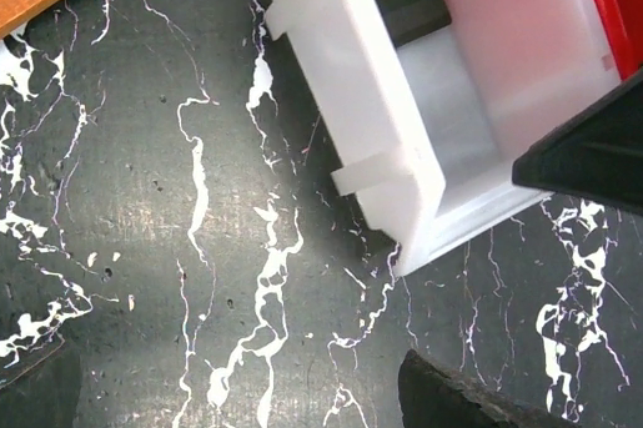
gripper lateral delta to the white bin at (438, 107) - Right 11.5 centimetres.
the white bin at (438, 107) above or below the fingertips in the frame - Above.
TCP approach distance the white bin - 19.8 centimetres.
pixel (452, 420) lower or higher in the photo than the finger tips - Lower.
